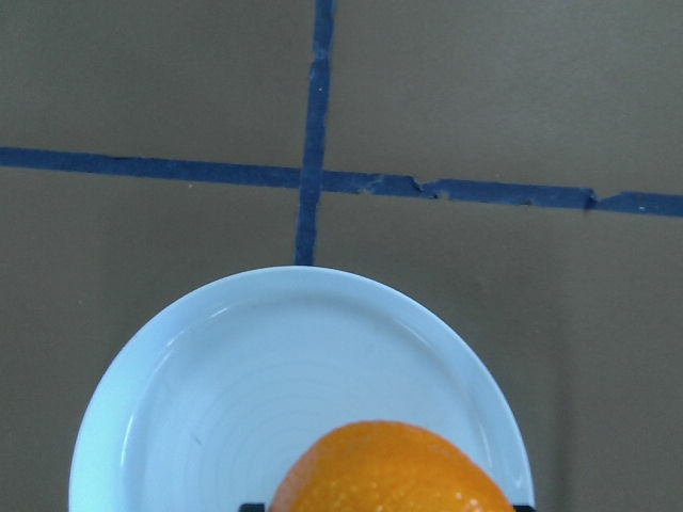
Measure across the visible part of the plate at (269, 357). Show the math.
Real size ≈ 16.7 cm
Opposite edges: (94, 392), (495, 384)
Size in the image = √((495 - 94)² + (392 - 384)²) = 401 px
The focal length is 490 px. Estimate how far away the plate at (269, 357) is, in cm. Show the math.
Distance from the camera = focal length × real size / size in the image = 490 × 16.7 / 401 = 20.4 cm
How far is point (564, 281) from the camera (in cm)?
21.6
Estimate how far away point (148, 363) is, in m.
0.216
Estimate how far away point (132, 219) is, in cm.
23.5
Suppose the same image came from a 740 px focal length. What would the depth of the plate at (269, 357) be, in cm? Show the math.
Distance from the camera = focal length × real size / size in the image = 740 × 16.7 / 401 = 30.8 cm
